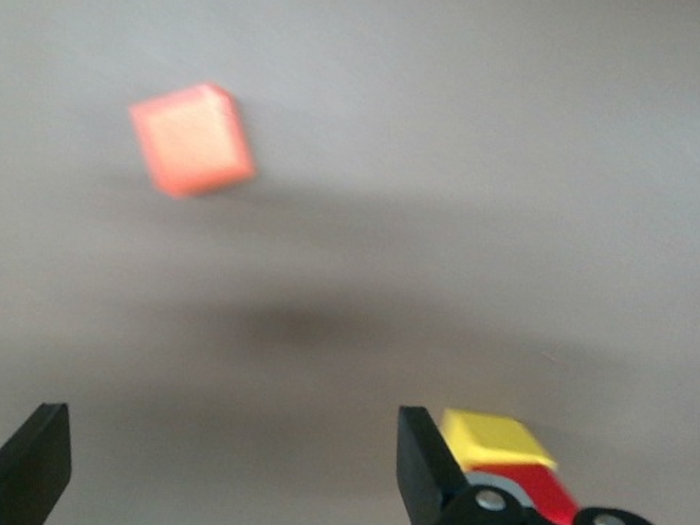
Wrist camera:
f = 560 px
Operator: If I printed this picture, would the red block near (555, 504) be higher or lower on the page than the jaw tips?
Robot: In the picture, the red block near (555, 504) appears lower than the jaw tips.
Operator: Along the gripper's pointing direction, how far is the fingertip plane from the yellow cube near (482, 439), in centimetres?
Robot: Looks like 17.7 cm.
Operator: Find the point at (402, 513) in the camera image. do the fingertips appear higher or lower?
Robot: The fingertips are higher in the camera image.
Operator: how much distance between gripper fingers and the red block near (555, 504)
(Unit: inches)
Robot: roughly 9.4 in
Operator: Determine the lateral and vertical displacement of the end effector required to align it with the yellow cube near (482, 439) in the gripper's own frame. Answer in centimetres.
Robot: The in-plane displacement from the gripper axis to the yellow cube near (482, 439) amounts to 14.4 cm to the right and 10.0 cm down.
